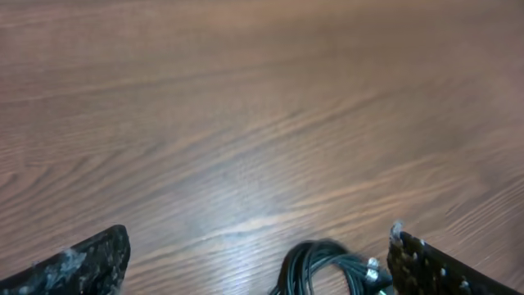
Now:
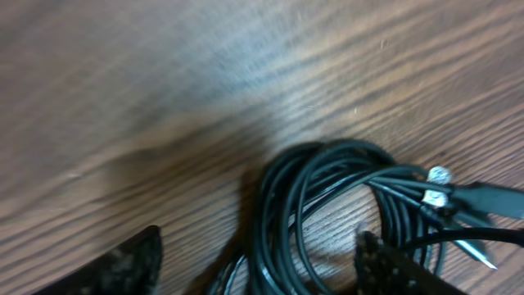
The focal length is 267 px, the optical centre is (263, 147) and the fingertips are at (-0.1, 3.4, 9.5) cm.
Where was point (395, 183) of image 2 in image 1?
[352, 263]
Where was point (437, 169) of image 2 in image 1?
[372, 258]
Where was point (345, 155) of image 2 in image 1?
[327, 247]
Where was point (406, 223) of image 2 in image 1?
[361, 290]
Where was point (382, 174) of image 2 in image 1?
[343, 258]
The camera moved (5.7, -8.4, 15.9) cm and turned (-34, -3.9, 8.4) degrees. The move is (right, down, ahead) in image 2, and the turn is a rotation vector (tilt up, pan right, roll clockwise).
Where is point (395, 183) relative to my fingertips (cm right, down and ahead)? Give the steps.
Match in image 1: (352, 263)
Lens distortion: small
Corrected for the turn = (352, 263) rotated by (34, 3.9, -8.4) degrees = (371, 84)
Shift in y = 84 - 183 = -99 px
Pixels from centre = 84 - 147 = -63 px
Depth = (focal length * move down - pixels from centre * move ahead) / shift = (267 * (-8.4) - (-63) * 15.9) / (-99) = (-2242.8 - (-1001.7)) / (-99) = -1241.1 / (-99) = 12.5 cm
Right of the camera = (x - centre x) * depth / focal length = (395 - 263) * 12.5 / 267 = 6.2 cm
Down from the camera = (y - centre y) * depth / focal length = (183 - 147) * 12.5 / 267 = 1.7 cm
Offset = (right, down, depth) - fingertips = (6.2, 1.7, 12.5) - (-0.1, 3.4, 9.5) = (6.3, -1.7, 3.0) cm
If I closed now, would that point be between the fingertips? no
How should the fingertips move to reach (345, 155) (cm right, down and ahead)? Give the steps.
Match in image 1: (327, 247)
Lens distortion: small
Corrected for the turn = (327, 247) rotated by (34, 3.9, -8.4) degrees = (347, 72)
Shift in y = 72 - 155 = -83 px
Pixels from centre = 72 - 147 = -75 px
Depth = (focal length * move down - pixels from centre * move ahead) / shift = (267 * (-8.4) - (-75) * 15.9) / (-83) = (-2242.8 - (-1192.5)) / (-83) = -1050.3 / (-83) = 12.7 cm
Right of the camera = (x - centre x) * depth / focal length = (345 - 263) * 12.7 / 267 = 3.9 cm
Down from the camera = (y - centre y) * depth / focal length = (155 - 147) * 12.7 / 267 = 0.4 cm
Offset = (right, down, depth) - fingertips = (3.9, 0.4, 12.7) - (-0.1, 3.4, 9.5) = (4.0, -3.0, 3.2) cm
If I closed now, would that point be between the fingertips? no
